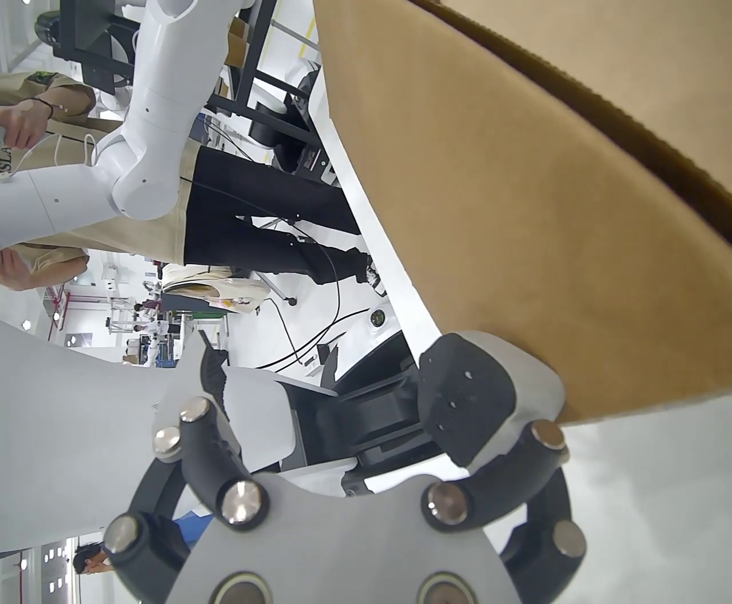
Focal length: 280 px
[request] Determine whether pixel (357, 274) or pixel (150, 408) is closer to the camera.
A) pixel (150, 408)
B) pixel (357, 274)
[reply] A) pixel (150, 408)
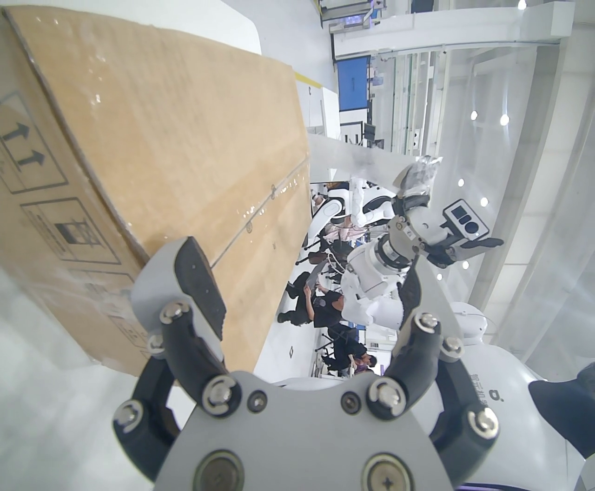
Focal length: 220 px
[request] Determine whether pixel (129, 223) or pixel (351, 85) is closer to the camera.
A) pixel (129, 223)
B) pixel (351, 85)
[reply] A) pixel (129, 223)
